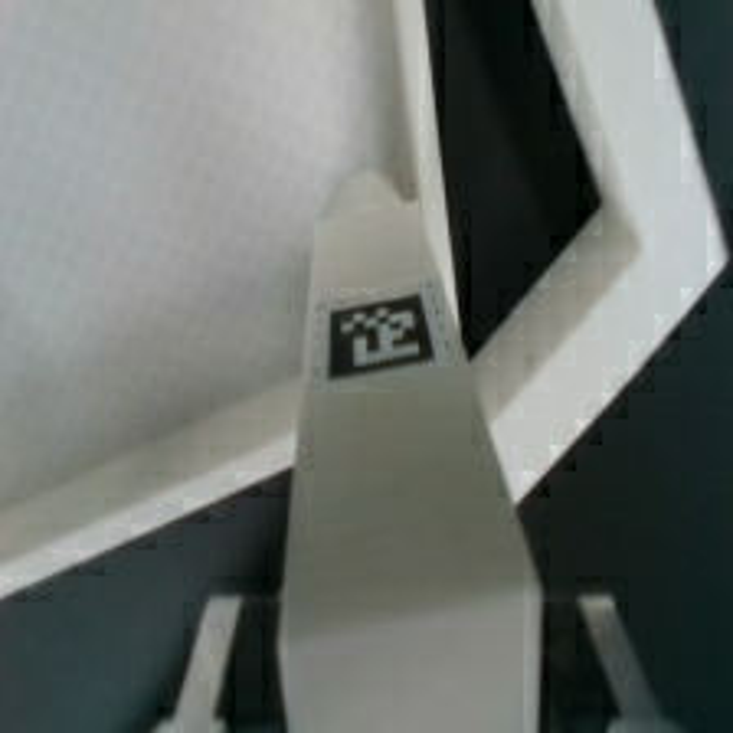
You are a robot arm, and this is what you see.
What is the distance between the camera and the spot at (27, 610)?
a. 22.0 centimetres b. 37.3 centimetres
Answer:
a.
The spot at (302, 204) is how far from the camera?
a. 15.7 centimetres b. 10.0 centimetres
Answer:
a.
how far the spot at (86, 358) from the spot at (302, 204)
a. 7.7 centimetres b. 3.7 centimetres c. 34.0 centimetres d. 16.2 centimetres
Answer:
a.
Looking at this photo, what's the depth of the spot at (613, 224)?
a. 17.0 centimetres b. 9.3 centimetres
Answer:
a.
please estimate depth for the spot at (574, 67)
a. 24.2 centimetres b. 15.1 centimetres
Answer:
b.
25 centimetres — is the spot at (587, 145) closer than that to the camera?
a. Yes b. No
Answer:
a.
